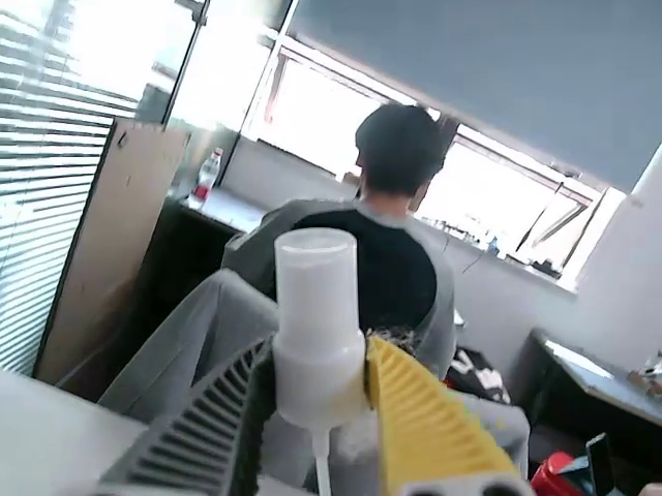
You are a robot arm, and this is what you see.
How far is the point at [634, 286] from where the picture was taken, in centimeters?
about 238.7 cm
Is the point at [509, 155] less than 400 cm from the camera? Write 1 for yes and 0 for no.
1
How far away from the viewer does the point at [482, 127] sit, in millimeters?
about 2174 mm
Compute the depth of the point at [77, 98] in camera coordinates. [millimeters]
about 809 mm
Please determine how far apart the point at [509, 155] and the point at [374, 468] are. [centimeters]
about 206.3 cm
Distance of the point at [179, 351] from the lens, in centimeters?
about 60.5 cm
